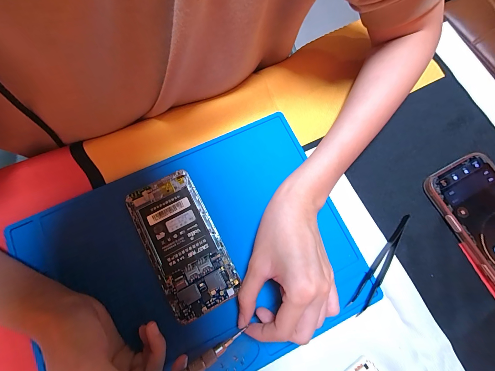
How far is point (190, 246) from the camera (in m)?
0.239
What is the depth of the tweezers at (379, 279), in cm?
24.5
